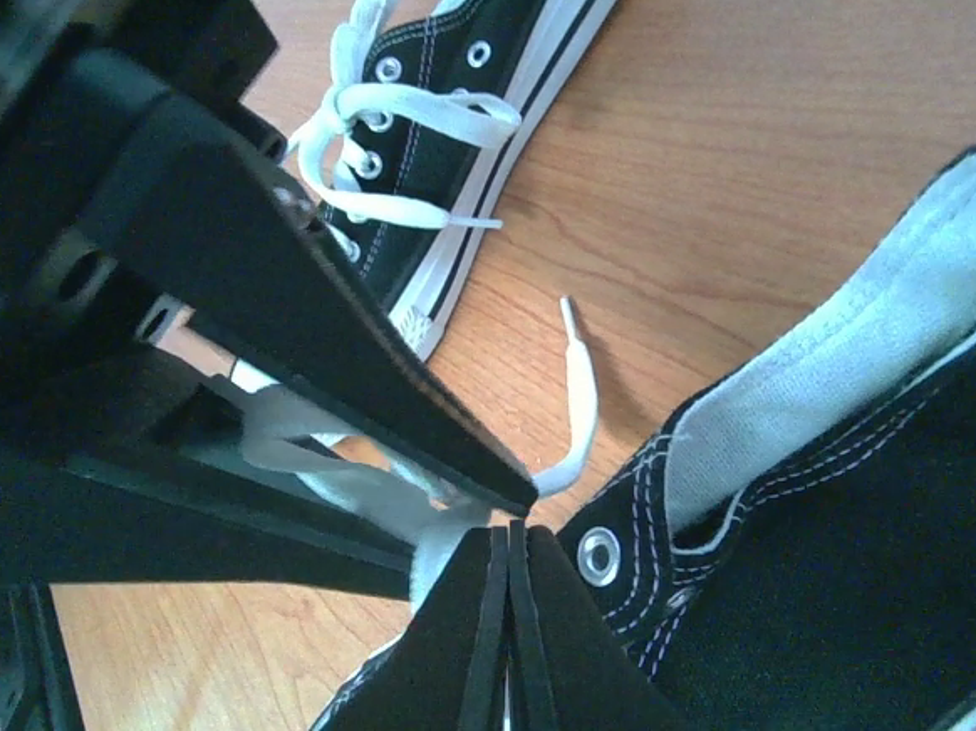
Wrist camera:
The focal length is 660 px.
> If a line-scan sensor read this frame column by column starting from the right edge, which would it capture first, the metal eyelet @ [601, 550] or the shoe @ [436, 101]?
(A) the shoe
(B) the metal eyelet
B
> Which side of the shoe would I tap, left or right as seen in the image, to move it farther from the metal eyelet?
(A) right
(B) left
A
